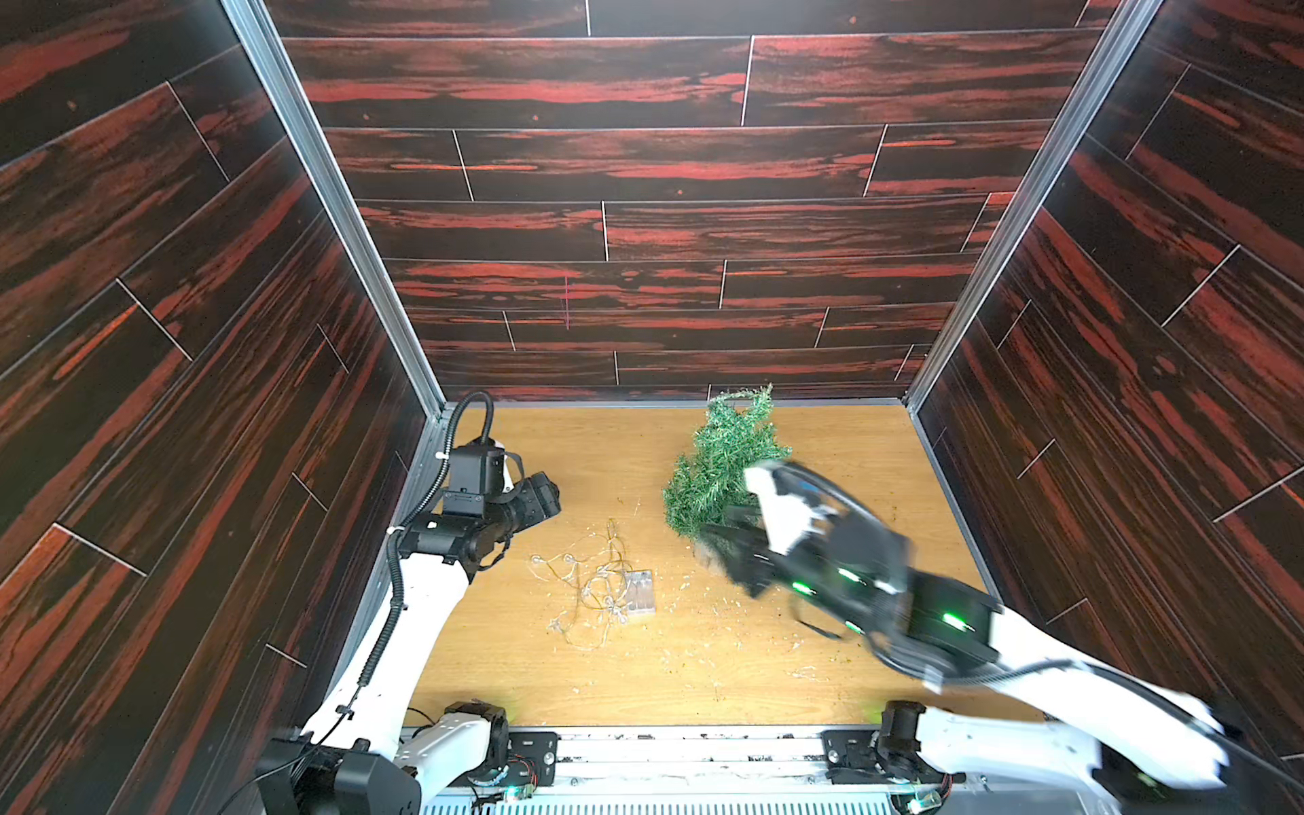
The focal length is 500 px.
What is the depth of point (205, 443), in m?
0.619
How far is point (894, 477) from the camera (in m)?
1.097
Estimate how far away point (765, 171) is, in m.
0.823
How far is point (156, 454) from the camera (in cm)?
55.9
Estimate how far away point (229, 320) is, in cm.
65.8
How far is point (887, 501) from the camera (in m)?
1.045
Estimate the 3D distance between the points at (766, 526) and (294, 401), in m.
0.733
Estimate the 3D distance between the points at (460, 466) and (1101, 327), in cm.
92.5
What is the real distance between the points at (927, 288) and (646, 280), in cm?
56.7
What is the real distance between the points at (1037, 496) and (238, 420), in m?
1.235
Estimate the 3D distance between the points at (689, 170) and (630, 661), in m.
0.819
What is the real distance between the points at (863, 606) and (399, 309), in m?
1.031
